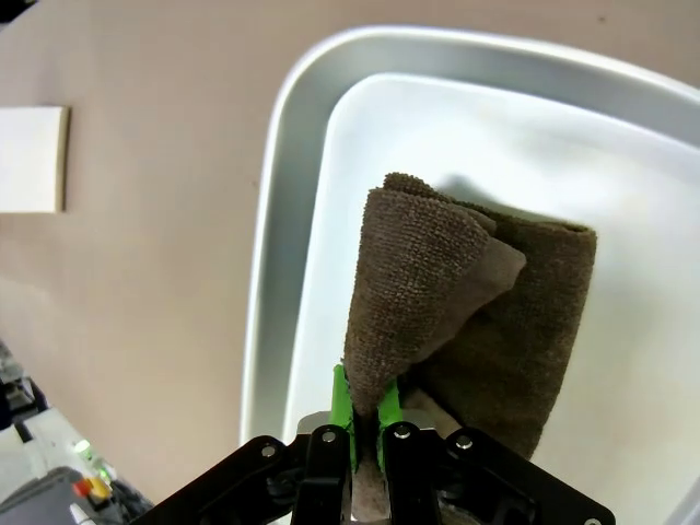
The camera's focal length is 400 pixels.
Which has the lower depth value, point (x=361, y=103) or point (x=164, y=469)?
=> point (x=361, y=103)
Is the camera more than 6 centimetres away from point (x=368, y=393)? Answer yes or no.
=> yes
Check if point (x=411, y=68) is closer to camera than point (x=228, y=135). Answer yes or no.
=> yes
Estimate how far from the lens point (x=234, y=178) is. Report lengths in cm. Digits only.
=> 21.9
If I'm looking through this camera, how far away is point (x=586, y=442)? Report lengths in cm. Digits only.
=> 15.8
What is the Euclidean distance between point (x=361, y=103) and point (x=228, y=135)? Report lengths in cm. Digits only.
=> 8.6
